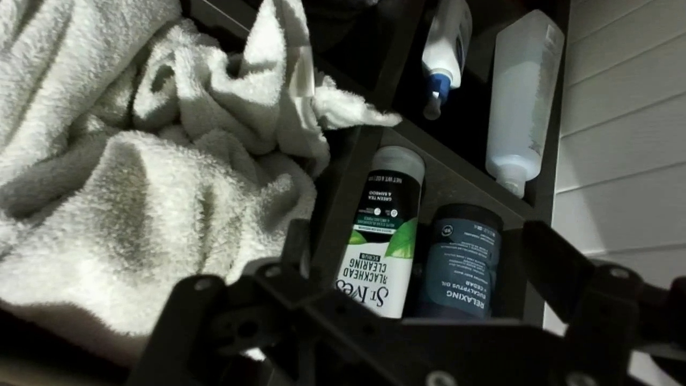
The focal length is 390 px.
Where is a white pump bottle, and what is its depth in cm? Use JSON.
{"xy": [448, 43], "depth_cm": 42.4}
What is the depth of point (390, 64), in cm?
32.8
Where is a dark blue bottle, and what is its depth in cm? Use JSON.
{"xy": [461, 258], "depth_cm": 34.8}
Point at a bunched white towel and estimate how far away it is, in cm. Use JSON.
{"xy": [156, 187], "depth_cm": 19.7}
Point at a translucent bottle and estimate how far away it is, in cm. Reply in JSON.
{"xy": [526, 102], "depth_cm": 39.6}
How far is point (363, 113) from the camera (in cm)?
28.1
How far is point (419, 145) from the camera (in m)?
0.32
